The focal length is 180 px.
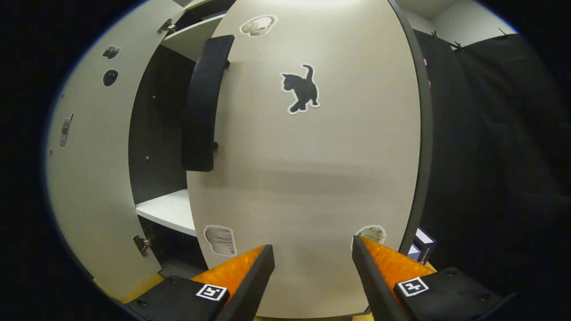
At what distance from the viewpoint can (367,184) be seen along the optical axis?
0.535 ft

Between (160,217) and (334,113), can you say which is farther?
(160,217)

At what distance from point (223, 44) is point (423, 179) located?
26.2 cm

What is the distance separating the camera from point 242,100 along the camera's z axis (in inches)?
6.63

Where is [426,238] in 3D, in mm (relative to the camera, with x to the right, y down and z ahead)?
(303, 194, 262)

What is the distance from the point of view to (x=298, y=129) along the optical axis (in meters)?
0.166

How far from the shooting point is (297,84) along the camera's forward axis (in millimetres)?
162

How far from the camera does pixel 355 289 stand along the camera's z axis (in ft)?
0.579

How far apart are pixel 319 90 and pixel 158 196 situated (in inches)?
16.33

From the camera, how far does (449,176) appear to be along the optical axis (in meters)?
0.531

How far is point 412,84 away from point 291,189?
19.2 cm

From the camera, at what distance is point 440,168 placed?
21.50 inches

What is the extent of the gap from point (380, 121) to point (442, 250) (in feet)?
3.144

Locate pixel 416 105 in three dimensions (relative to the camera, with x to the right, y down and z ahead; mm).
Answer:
(141, -71, 150)

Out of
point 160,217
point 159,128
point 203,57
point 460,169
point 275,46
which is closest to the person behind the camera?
point 203,57

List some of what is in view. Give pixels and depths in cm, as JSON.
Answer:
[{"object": "white shelf", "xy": [167, 211], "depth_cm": 27.1}]

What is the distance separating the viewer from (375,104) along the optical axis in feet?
0.510
